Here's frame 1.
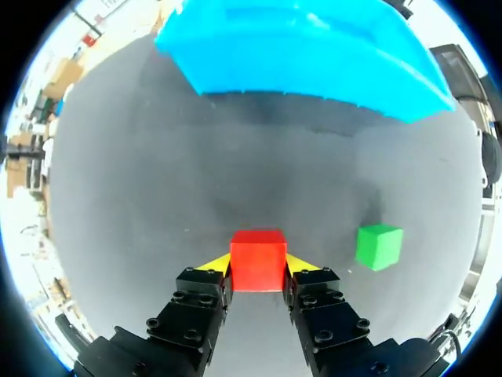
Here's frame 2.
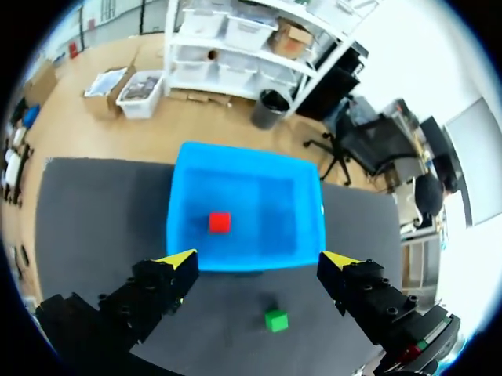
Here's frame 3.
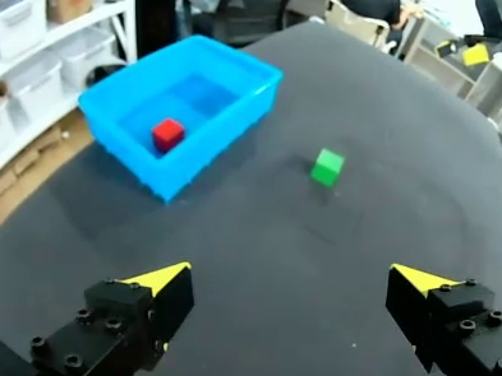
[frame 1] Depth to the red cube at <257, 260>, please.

around 8.7 cm

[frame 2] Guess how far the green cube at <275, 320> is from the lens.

around 21.5 cm

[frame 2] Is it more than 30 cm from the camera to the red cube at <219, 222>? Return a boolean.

false

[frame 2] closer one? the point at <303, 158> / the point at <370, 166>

the point at <370, 166>

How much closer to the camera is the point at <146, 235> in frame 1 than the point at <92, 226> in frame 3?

13.8 cm

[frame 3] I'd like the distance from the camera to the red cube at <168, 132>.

around 30.8 cm

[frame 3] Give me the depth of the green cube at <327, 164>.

around 31.8 cm

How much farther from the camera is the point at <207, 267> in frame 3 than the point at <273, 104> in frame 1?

13.6 cm

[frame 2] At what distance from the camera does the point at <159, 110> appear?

around 104.6 cm

